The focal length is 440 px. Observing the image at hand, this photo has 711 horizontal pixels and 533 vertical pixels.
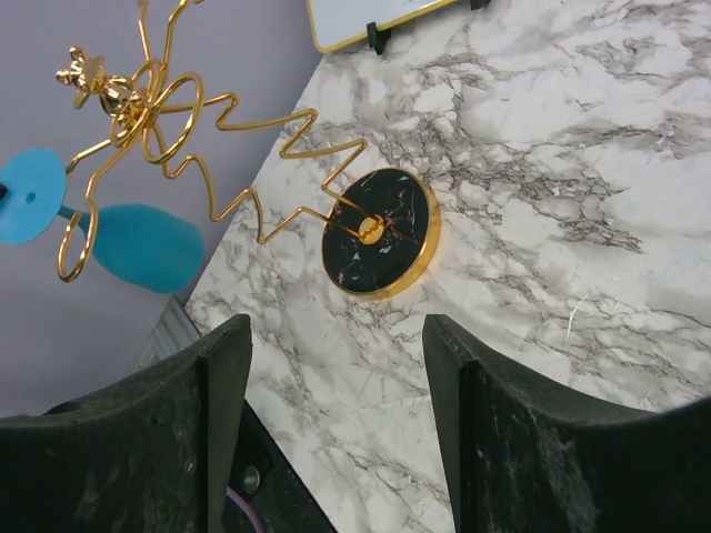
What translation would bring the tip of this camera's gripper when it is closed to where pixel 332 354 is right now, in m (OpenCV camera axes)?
(-0.022, 0.082, 0.360)

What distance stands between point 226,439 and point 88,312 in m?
0.696

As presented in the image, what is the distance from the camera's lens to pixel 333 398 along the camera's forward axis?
49.0 centimetres

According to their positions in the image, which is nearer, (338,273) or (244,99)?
(338,273)

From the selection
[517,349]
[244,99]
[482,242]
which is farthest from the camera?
[244,99]

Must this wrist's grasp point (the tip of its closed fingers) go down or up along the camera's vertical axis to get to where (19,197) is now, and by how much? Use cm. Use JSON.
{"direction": "up", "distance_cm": 7.1}

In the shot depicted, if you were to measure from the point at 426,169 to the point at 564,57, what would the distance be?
17.5 centimetres

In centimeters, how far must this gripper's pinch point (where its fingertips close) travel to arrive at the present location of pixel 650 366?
28.3

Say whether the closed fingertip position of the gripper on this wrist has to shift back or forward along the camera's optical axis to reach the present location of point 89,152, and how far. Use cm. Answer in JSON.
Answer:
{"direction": "forward", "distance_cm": 16.3}

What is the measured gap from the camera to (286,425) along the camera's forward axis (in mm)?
523

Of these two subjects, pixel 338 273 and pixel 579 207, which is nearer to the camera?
pixel 579 207

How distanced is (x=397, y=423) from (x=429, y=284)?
0.469 ft

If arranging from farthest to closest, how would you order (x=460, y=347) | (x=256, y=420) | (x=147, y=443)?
(x=256, y=420)
(x=460, y=347)
(x=147, y=443)

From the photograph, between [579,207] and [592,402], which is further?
[579,207]

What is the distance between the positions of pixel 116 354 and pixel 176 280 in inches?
17.68

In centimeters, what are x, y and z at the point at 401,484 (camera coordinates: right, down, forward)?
(4.2, 20.4, 41.1)

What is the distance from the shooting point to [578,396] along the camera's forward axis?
0.079 m

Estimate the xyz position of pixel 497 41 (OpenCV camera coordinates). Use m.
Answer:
(0.157, -0.255, 0.487)

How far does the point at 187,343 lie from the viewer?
706 millimetres

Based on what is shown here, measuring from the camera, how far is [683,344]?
1.013 feet

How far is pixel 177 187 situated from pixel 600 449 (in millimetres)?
722

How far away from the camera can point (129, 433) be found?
6.7 cm

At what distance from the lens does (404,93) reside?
0.555m

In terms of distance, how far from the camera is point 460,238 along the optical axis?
44.7 cm

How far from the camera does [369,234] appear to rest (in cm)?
49.6

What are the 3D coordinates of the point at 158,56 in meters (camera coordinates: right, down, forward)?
(-0.271, -0.289, 0.588)

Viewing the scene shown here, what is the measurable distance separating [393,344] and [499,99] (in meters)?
0.284
